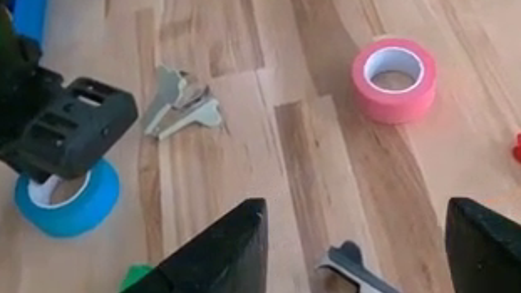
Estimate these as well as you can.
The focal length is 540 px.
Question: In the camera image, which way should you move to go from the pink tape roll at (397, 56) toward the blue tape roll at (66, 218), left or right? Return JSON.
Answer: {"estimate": "left"}

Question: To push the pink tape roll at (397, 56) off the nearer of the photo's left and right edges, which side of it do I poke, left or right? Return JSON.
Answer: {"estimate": "left"}

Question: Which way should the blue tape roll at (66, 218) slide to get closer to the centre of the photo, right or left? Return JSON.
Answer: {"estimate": "right"}

